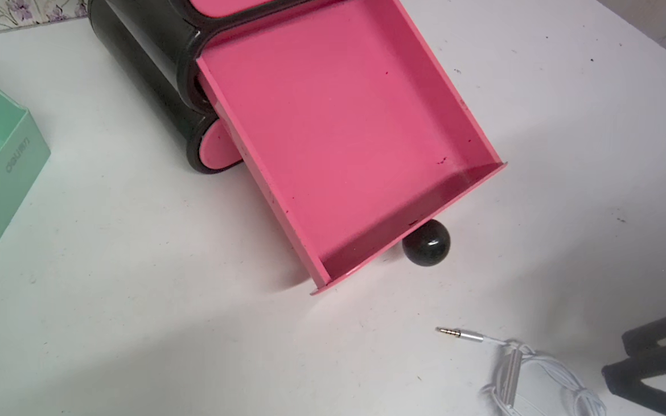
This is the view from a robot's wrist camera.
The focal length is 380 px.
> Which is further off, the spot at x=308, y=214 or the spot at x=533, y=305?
The spot at x=533, y=305, I'd say.
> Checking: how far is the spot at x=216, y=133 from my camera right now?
About 28.0 centimetres from the camera.
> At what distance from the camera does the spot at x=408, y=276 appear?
I'd estimate 30.6 centimetres.
